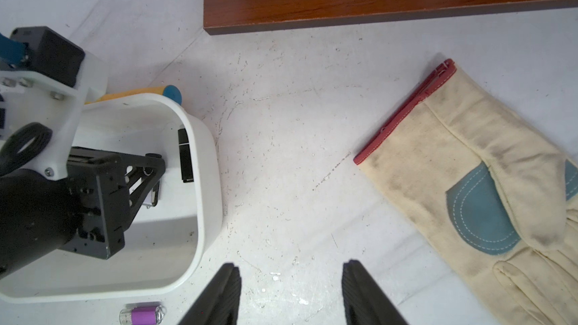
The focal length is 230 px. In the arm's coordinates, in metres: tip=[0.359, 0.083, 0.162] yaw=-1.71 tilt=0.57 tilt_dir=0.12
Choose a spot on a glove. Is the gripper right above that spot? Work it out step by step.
Glove: at (477, 193)
Where the gripper would land: (313, 210)
Error right in the picture ≈ 0.153 m
Error up in the picture ≈ 0.021 m
Picture right, in the arm's axes = (cos(yaw), sin(yaw)) = (cos(-1.71), sin(-1.71)) = (-0.139, -0.990)
Picture up, in the arm's axes = (-sin(yaw), cos(yaw)) = (0.990, -0.139)
Move = error right × picture right + error up × picture up = 0.153 × (-0.139, -0.990) + 0.021 × (0.990, -0.139) = (0.000, -0.154) m
Target = tip + move = (0.359, 0.083) + (0.000, -0.154) = (0.359, -0.071) m
Length of the move = √(0.000² + (-0.154)²) = 0.154 m
Lined up (within 0.02 m)? 0.154 ≥ 0.02, so no
